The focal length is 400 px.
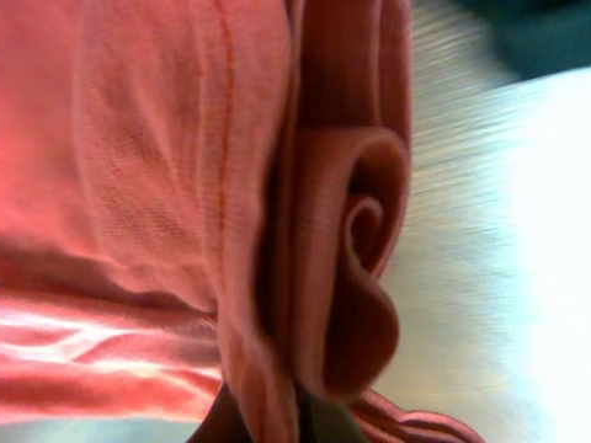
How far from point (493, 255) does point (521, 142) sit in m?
0.038

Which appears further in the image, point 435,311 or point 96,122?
point 435,311

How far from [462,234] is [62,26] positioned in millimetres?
127

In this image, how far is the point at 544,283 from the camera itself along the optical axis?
130mm

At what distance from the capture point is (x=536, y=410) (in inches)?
6.64

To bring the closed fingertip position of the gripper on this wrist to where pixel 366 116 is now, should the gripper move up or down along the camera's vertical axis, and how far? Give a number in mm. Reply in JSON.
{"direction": "up", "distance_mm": 60}

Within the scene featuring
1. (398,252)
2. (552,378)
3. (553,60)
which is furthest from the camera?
(552,378)

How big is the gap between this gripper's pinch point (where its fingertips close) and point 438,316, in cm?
7.6

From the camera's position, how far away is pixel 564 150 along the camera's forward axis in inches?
4.12

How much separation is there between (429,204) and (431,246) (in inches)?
0.63

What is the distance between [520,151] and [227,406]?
9.5 cm

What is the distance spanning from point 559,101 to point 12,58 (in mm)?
145

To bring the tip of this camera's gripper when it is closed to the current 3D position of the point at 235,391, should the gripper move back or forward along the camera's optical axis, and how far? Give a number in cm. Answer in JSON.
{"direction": "back", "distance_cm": 2.6}

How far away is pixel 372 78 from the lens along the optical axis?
3.76 inches

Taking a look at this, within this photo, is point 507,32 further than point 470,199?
No

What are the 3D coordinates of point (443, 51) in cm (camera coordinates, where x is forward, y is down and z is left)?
(9.5, -4.0, -3.5)

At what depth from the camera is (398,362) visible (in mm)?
165

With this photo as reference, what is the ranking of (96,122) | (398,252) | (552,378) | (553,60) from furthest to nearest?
(552,378)
(398,252)
(96,122)
(553,60)

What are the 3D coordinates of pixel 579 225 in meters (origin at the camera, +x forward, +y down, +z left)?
(0.117, 0.001, -0.081)

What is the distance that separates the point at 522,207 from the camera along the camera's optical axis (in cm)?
11.6

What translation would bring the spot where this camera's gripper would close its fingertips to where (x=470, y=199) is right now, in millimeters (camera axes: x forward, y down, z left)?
(22, -41, -55)

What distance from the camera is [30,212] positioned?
134 mm

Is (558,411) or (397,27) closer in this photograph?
(397,27)

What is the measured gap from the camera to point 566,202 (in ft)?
0.371

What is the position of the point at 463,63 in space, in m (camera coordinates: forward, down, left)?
(0.096, -0.038, -0.040)

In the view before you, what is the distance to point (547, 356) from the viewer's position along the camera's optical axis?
0.491 ft

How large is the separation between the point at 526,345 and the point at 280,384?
11.5 cm
